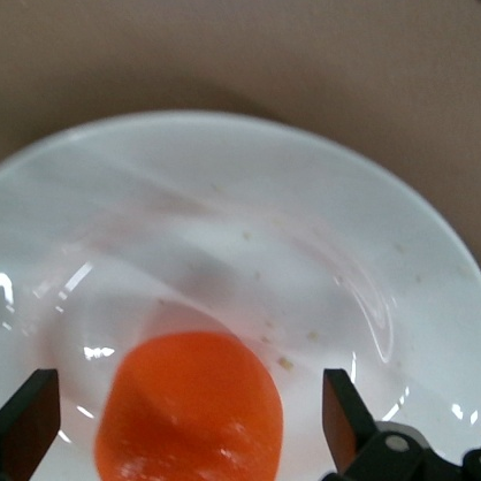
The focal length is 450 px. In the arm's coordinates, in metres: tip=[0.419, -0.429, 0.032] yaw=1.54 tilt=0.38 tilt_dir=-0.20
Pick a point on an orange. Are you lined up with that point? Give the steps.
Orange: at (190, 412)
Spot straight below the gripper: (194, 363)
Offset right in the picture ≈ 0.000 m
Offset up in the picture ≈ -0.007 m
Picture right, in the arm's axes = (cos(yaw), sin(yaw)) = (cos(1.54), sin(1.54)) = (0.031, 1.000)
Picture up, in the arm's axes = (-sin(yaw), cos(yaw)) = (-1.000, 0.031)
Move = offset right × picture right + offset up × picture up = 0.000 × (0.031, 1.000) + (-0.007) × (-1.000, 0.031) = (0.007, 0.000) m
Target = tip + move = (0.419, -0.429) + (0.007, 0.000) = (0.426, -0.429) m
Length of the move = √(0.007² + 0.000²) = 0.007 m
Lined up (within 0.02 m)? 0.007 < 0.02, so yes
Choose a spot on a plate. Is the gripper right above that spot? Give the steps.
Plate: at (193, 205)
Spot straight below the gripper: (194, 363)
Offset right in the picture ≈ 0.000 m
Offset up in the picture ≈ 0.056 m
Picture right, in the arm's axes = (cos(yaw), sin(yaw)) = (cos(1.54), sin(1.54)) = (0.031, 1.000)
Picture up, in the arm's axes = (-sin(yaw), cos(yaw)) = (-1.000, 0.031)
Move = offset right × picture right + offset up × picture up = 0.000 × (0.031, 1.000) + 0.056 × (-1.000, 0.031) = (-0.056, 0.002) m
Target = tip + move = (0.419, -0.429) + (-0.056, 0.002) = (0.363, -0.427) m
Length of the move = √((-0.056)² + 0.002²) = 0.056 m
Lined up (within 0.02 m)? 0.056 ≥ 0.02, so no
